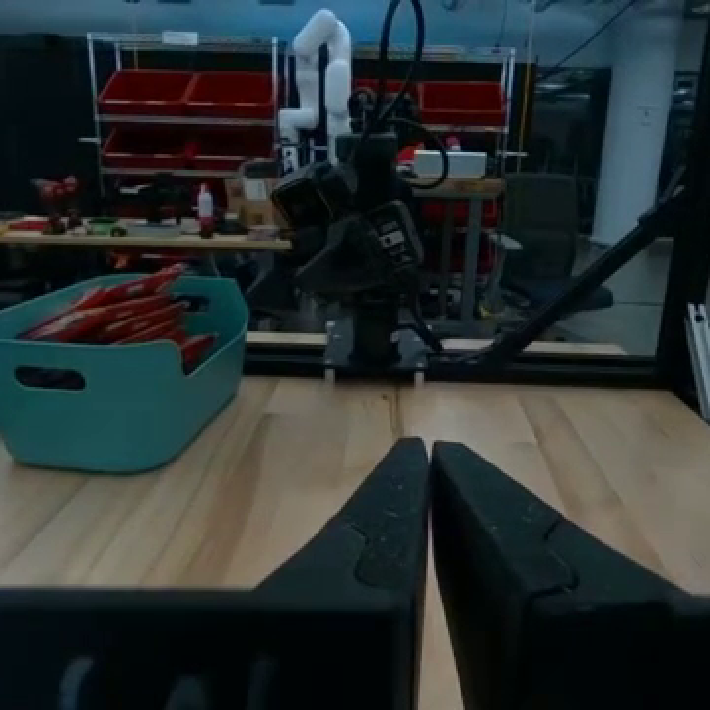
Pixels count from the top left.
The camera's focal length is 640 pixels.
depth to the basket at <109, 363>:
486 mm
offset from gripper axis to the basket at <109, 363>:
218 mm left, 112 mm down
